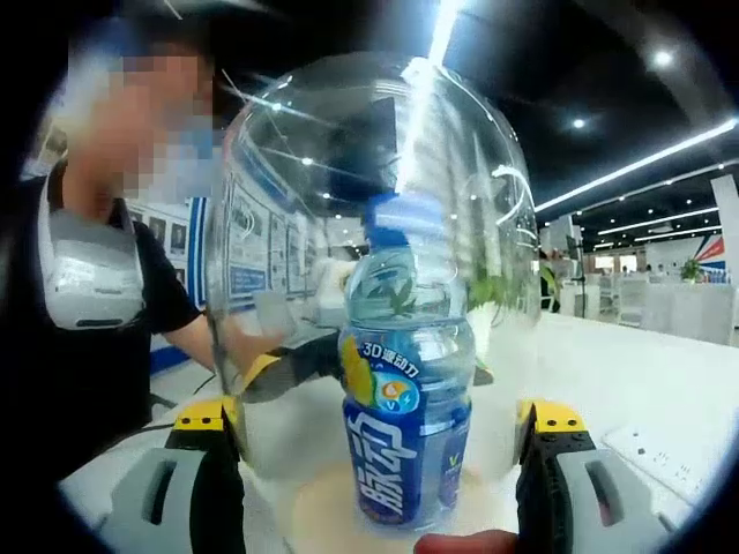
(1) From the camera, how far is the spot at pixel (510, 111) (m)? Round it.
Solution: 1.98
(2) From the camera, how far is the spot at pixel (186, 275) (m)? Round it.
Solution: 1.50
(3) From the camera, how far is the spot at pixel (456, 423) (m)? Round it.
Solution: 0.10
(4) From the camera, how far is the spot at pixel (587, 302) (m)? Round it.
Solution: 2.83
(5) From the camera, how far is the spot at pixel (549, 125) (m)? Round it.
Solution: 1.94
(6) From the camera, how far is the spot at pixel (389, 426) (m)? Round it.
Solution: 0.09
